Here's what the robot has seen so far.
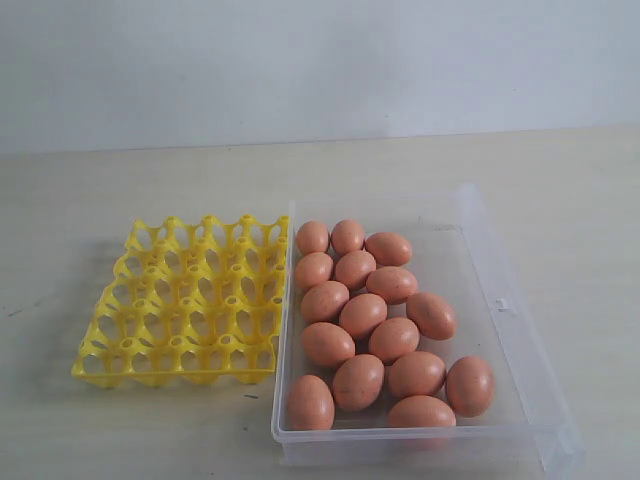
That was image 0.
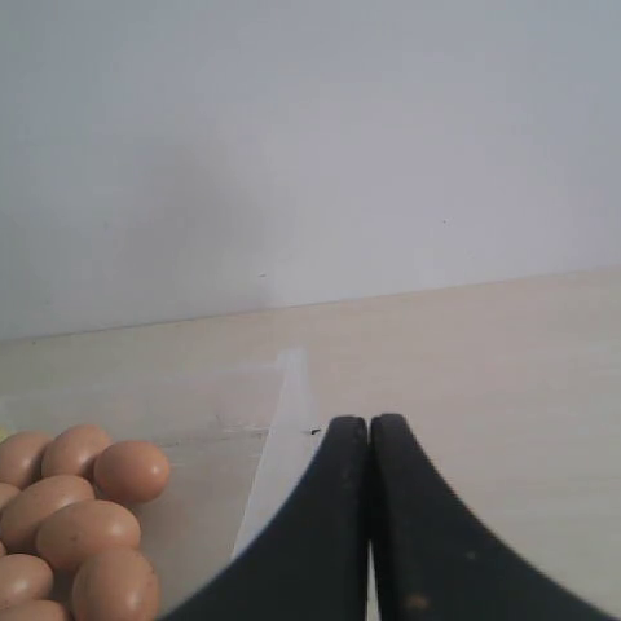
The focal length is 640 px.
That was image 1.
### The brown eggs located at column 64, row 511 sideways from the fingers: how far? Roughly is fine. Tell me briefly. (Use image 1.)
Just about 172 mm to the left.

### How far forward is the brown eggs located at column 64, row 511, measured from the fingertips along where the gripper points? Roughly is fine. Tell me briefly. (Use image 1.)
The brown eggs located at column 64, row 511: 210 mm.

